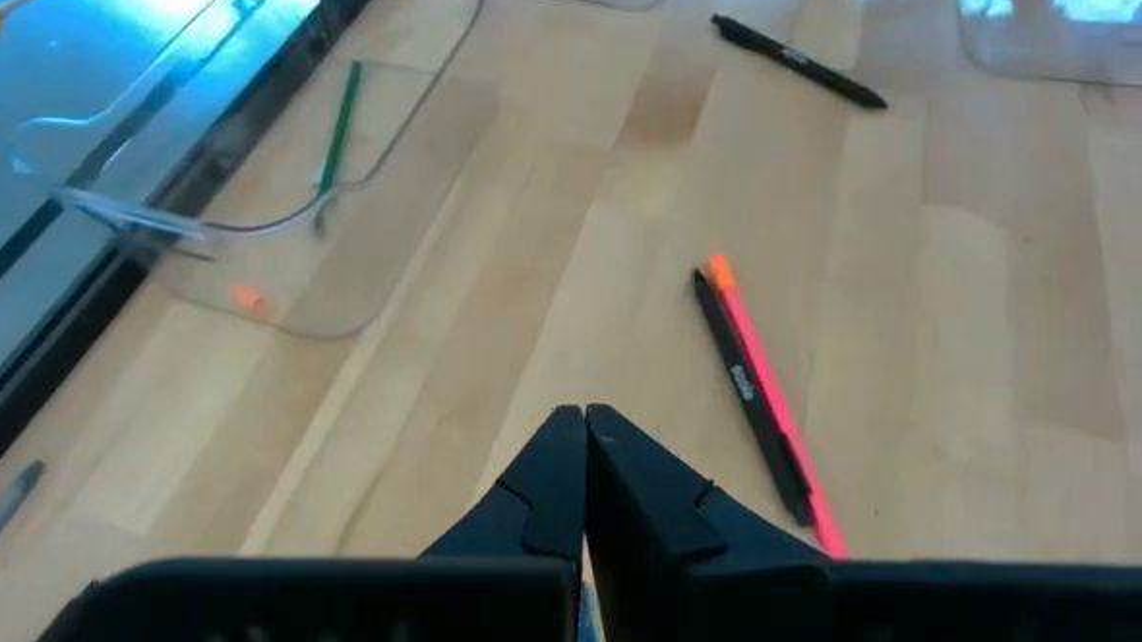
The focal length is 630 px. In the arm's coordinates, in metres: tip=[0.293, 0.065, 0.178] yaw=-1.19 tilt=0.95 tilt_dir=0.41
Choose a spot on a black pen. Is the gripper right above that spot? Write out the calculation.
Black pen: pixel (751, 41)
Going straight down, the gripper lands at: (570, 628)
Gap right in the picture ≈ 0.146 m
Gap up in the picture ≈ 0.387 m
Picture right, in the arm's axes = (cos(yaw), sin(yaw)) = (cos(-1.19), sin(-1.19)) = (0.372, -0.928)
Picture up, in the arm's axes = (-sin(yaw), cos(yaw)) = (0.928, 0.372)
Move = gap right × picture right + gap up × picture up = 0.146 × (0.372, -0.928) + 0.387 × (0.928, 0.372) = (0.413, 0.008) m
Target = tip + move = (0.293, 0.065) + (0.413, 0.008) = (0.706, 0.073) m
Length of the move = √(0.413² + 0.008²) = 0.413 m
Lined up (within 0.02 m)? 0.413 ≥ 0.02, so no
